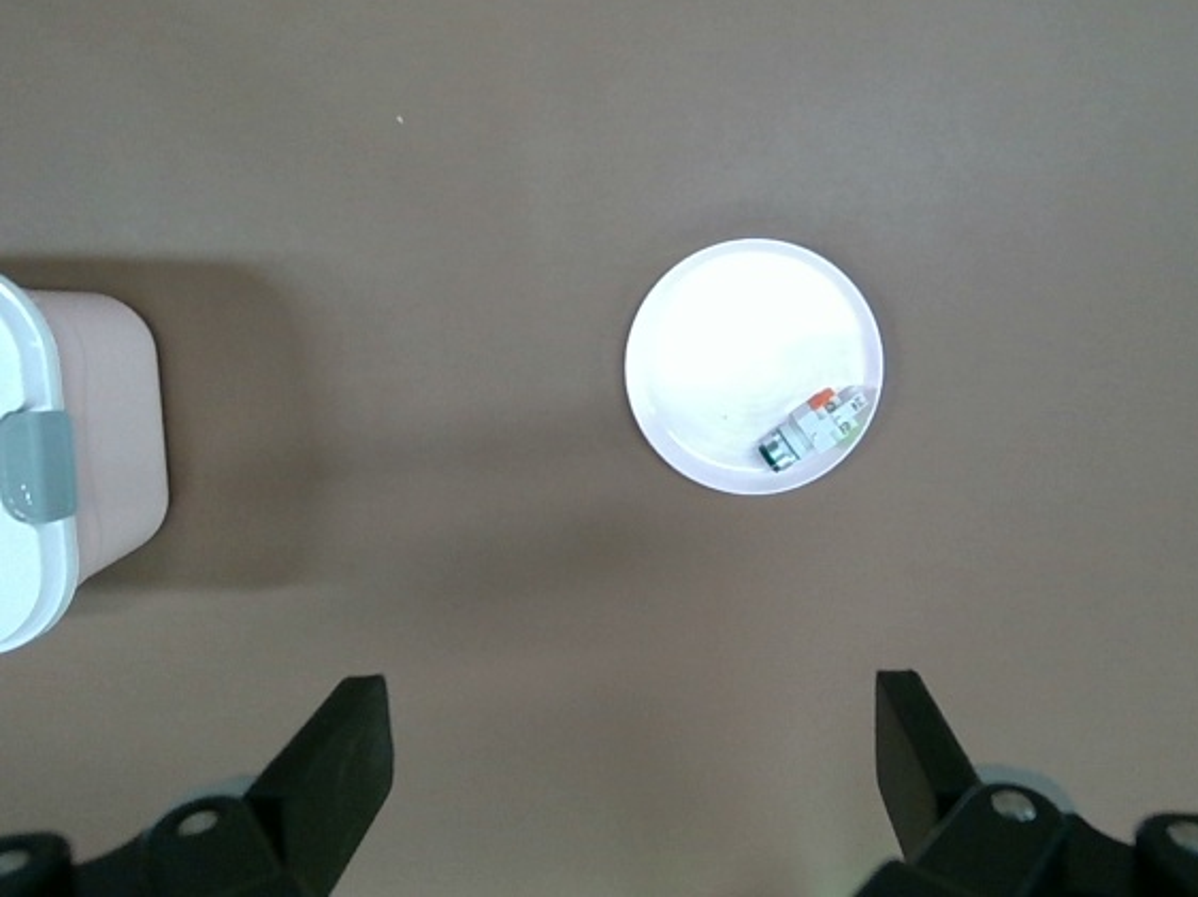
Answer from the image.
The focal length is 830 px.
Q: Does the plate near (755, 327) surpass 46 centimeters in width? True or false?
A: False
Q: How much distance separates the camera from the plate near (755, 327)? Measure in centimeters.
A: The plate near (755, 327) is at a depth of 59.9 centimeters.
